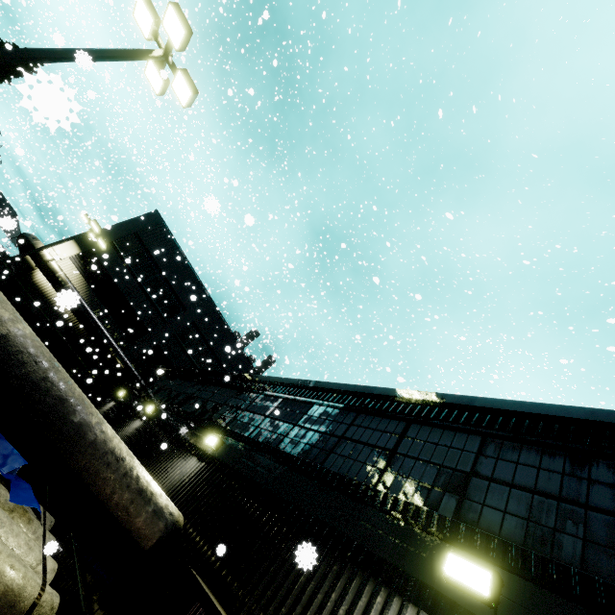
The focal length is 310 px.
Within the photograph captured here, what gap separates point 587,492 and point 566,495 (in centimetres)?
20

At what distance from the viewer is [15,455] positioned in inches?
277

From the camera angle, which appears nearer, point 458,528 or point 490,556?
point 490,556

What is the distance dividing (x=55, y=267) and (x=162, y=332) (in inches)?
306

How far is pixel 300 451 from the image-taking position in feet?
20.6

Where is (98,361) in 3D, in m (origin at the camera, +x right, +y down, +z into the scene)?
(-14.24, 3.70, 20.95)

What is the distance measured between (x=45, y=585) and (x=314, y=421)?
5301mm

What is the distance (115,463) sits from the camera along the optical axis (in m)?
5.05

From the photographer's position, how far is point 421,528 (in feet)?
12.2

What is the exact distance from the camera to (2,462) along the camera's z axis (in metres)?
6.74

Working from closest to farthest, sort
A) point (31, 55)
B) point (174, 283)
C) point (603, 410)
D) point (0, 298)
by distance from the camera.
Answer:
point (603, 410)
point (0, 298)
point (31, 55)
point (174, 283)

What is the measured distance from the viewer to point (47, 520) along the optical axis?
7.49 m

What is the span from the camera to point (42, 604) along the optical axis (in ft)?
16.1

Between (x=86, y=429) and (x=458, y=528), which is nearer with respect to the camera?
(x=458, y=528)

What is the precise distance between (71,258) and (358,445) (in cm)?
2323

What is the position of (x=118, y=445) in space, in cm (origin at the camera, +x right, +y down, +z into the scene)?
(-323, 236, 526)

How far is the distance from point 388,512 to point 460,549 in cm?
92

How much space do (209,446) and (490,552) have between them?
630cm

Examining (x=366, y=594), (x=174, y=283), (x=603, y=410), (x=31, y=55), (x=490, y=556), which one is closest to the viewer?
(x=490, y=556)

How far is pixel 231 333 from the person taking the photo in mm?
27484

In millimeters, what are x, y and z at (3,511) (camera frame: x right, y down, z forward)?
(-5652, 3795, 5715)

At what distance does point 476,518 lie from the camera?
3713mm

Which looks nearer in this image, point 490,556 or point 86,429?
point 490,556
